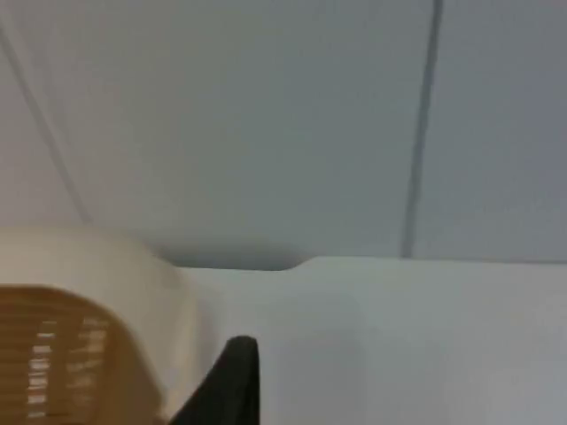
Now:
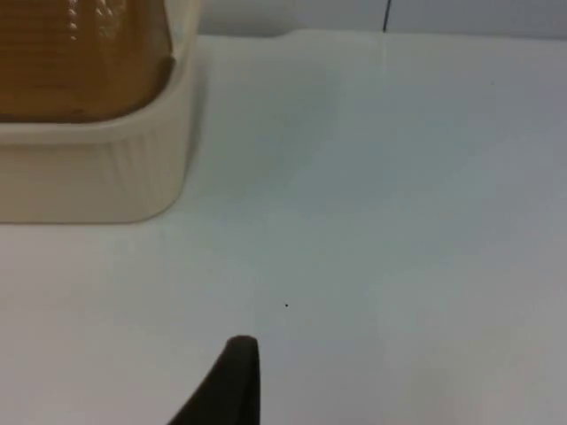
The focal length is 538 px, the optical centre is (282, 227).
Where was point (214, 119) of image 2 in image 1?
hidden
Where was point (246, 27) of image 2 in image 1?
[256, 257]
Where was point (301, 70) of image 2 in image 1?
[314, 323]
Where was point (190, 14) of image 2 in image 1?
[182, 339]
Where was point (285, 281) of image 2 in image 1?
out of view
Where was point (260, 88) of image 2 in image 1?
[268, 352]
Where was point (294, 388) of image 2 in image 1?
out of view
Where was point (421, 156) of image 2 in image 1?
out of view
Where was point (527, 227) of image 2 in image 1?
out of view
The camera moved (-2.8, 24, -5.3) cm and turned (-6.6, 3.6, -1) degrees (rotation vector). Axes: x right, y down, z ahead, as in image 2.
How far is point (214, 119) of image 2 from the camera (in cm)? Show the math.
Same point in image 1: hidden, so can't triangulate
Estimated depth ~ 62.4 cm
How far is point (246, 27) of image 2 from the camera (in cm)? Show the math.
Same point in image 1: (256, 257)
Lens distortion: small
Corrected for the turn = (256, 257) rotated by (6.6, -3.6, 1) degrees = (222, 194)
Parallax in y = 194 - 27 = 167 px
Pixels from centre = 194 - 227 = -33 px
Depth = (focal length * move down - pixels from centre * move ahead) / parallax = (538 * 24 - (-33) * (-5.3)) / 167 = (12912 - 174.9) / 167 = 12737.1 / 167 = 76.3 cm
